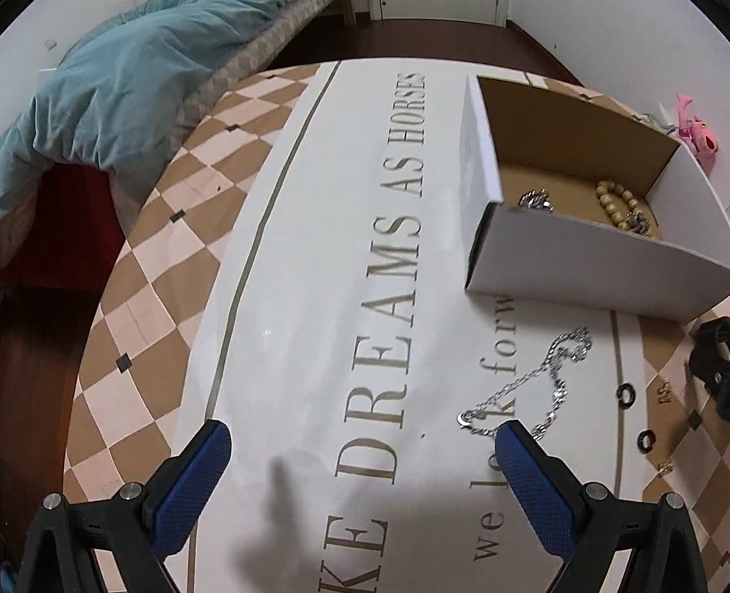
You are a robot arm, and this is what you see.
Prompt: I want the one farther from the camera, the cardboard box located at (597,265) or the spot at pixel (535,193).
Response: the spot at pixel (535,193)

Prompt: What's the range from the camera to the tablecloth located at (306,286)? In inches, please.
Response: 7 in

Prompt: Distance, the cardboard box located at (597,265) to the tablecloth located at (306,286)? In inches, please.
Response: 6 in

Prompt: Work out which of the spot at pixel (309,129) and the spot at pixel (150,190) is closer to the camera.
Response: the spot at pixel (309,129)

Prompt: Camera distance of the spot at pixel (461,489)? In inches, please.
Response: 5 in

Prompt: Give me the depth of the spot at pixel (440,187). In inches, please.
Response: 8 in

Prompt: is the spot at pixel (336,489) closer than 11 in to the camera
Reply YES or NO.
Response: YES

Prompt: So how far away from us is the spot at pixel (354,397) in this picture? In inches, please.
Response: 6 in

